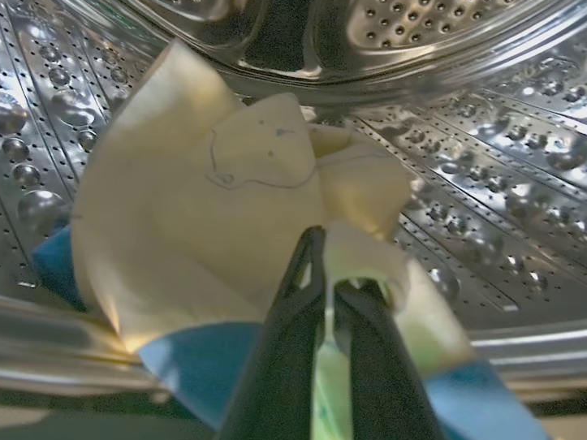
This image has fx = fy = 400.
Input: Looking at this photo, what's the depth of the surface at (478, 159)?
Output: 273 millimetres
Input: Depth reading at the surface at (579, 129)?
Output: 236 millimetres
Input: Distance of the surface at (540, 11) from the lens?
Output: 271 millimetres
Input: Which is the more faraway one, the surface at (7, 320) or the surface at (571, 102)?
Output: The surface at (571, 102)
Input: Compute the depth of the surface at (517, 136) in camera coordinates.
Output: 265 millimetres
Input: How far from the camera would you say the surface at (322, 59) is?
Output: 330 millimetres
